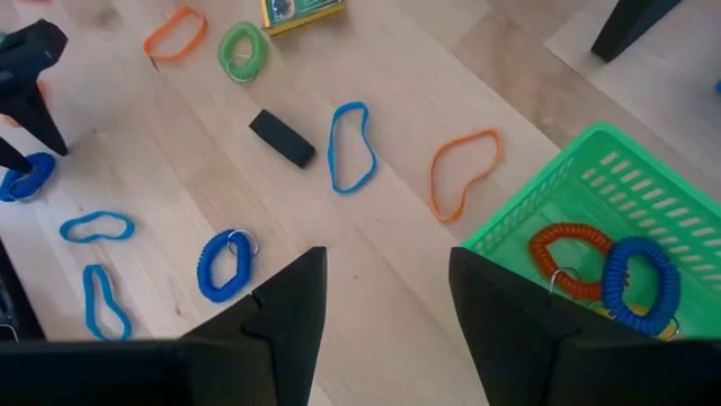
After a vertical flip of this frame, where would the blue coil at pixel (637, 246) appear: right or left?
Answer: right
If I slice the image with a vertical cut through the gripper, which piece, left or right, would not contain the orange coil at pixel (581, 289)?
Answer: left
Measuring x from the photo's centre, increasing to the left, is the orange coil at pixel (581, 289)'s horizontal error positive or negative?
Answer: negative
